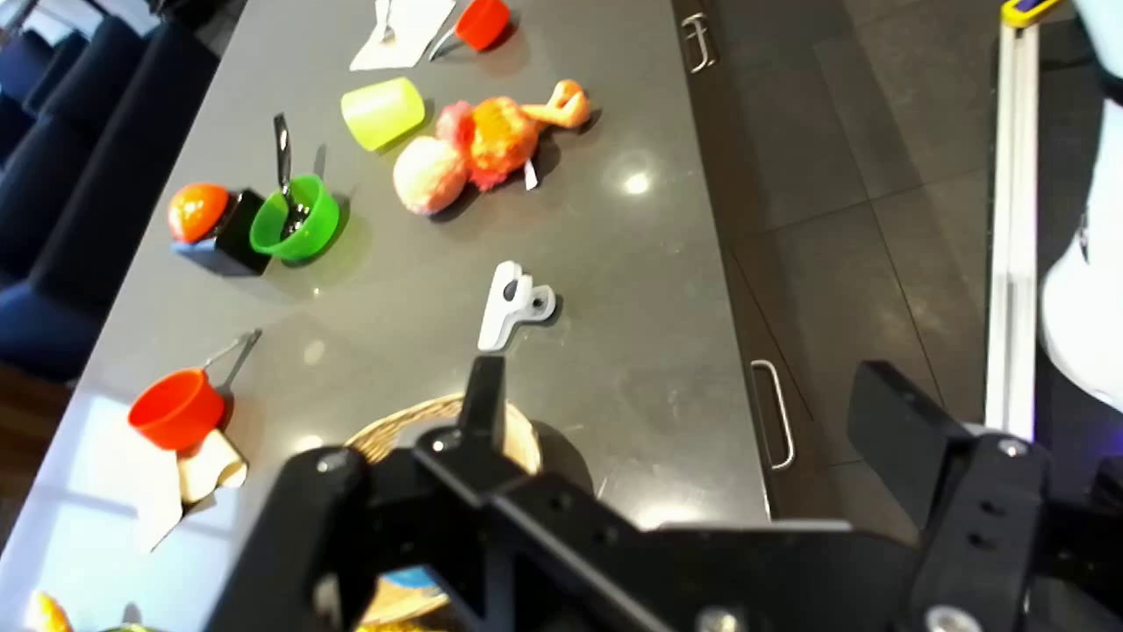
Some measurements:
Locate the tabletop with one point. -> x=632, y=369
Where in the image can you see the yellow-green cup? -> x=382, y=114
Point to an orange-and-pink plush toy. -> x=496, y=140
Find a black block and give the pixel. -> x=232, y=241
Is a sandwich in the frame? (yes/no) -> No
